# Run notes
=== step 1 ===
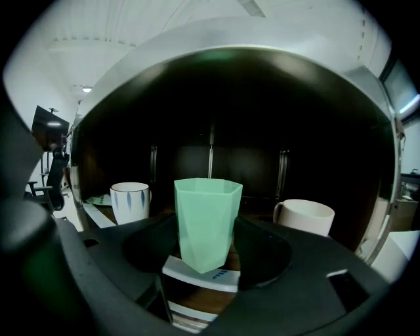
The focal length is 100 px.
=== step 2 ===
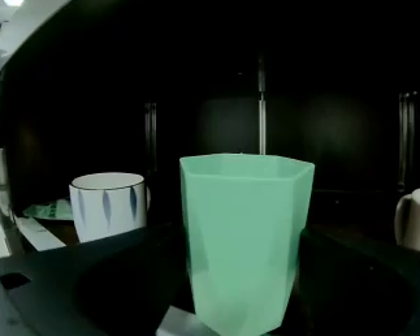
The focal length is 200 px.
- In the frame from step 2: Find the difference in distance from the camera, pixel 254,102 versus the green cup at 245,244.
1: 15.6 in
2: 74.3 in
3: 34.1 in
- 1
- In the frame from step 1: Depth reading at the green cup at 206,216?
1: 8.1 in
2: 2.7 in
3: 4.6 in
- 2
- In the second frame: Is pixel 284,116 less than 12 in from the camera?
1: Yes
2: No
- 2
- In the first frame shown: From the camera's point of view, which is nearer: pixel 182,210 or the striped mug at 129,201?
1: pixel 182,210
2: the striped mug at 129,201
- 1
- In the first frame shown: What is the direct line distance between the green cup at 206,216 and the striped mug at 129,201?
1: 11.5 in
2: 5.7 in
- 2
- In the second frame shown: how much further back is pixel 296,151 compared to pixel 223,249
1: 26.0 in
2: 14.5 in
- 2
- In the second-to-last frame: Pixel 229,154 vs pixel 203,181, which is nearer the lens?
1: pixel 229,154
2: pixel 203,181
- 2
